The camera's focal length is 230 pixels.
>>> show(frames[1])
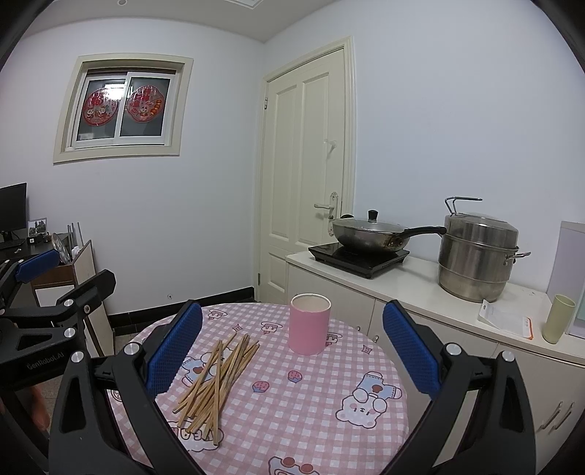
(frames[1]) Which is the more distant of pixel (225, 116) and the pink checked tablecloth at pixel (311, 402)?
pixel (225, 116)
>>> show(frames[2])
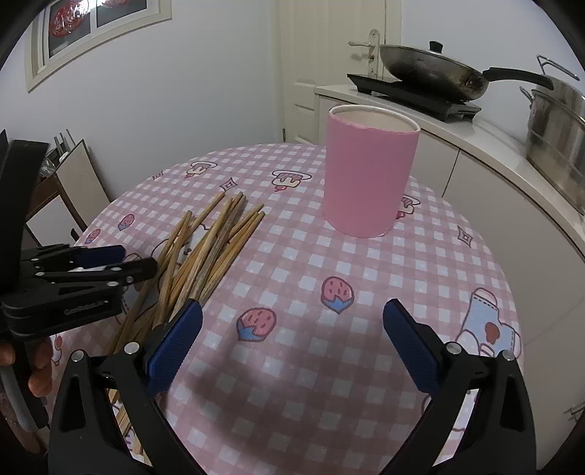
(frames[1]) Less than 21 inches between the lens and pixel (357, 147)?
No
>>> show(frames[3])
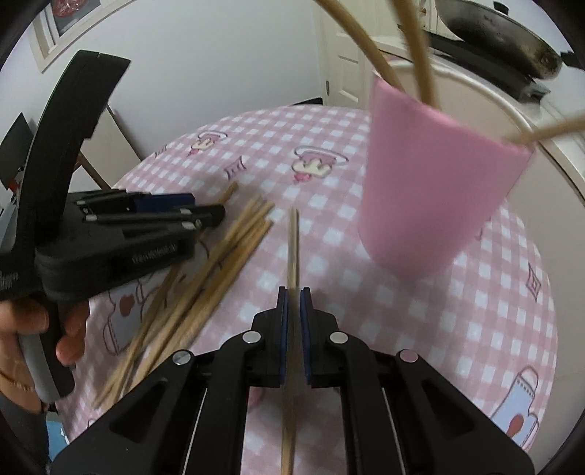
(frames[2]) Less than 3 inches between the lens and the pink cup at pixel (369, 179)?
No
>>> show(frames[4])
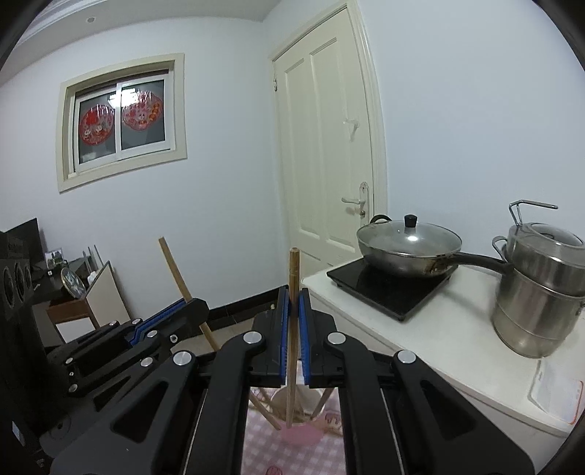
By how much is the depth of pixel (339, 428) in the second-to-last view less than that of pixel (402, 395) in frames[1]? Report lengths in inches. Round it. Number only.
8
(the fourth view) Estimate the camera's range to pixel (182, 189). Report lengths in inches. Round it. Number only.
55
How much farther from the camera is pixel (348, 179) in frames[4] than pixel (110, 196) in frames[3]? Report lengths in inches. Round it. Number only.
38
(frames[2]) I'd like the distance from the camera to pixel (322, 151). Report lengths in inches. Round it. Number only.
14
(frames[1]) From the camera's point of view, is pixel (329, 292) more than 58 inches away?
No
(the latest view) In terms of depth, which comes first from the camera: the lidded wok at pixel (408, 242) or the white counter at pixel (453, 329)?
white counter
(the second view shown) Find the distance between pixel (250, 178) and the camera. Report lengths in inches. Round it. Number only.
12
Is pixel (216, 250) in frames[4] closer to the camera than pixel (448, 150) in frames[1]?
No
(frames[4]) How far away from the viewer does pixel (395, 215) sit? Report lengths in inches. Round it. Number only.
35
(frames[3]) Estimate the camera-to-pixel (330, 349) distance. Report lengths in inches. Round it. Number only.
3
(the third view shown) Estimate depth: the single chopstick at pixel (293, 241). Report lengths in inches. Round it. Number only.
6
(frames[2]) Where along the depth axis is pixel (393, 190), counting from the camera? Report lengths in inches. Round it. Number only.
7
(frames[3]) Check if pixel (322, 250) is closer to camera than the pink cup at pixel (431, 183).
No
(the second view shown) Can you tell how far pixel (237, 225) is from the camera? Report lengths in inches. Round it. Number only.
9
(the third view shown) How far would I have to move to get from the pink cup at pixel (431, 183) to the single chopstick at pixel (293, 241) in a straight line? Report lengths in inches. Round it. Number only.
4
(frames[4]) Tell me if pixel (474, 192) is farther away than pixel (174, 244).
No
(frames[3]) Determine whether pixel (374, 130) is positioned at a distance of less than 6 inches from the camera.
Yes
